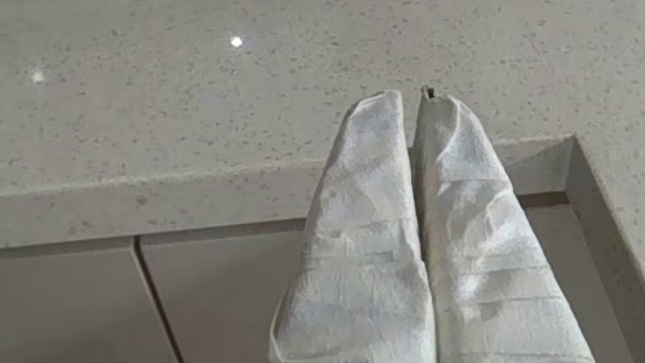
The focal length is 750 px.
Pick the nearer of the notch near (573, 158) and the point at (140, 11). The notch near (573, 158) is the nearer one.
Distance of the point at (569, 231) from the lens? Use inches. Around 14 inches.
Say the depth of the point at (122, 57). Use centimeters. It's about 41 centimeters away.
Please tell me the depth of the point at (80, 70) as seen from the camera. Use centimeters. Somewhere near 40 centimeters.
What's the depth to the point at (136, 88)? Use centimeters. The point at (136, 88) sits about 39 centimeters away.
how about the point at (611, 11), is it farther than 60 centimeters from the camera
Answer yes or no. No.
